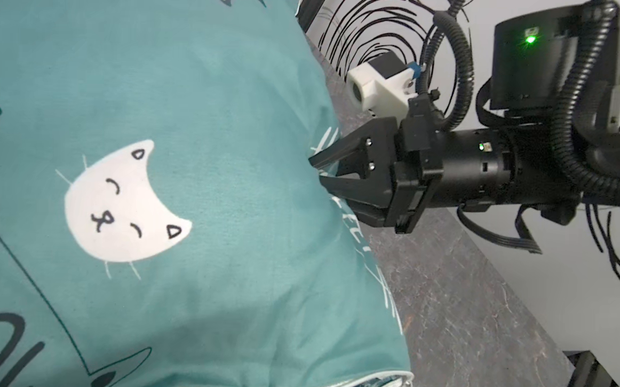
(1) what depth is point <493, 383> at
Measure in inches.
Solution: about 17 inches
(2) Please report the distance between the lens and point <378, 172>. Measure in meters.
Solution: about 0.27 meters
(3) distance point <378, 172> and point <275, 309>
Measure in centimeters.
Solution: about 13 centimeters
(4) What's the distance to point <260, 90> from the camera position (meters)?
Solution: about 0.24 meters
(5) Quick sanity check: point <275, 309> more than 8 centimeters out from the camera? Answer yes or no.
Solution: yes
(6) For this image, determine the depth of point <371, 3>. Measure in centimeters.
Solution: about 70 centimeters
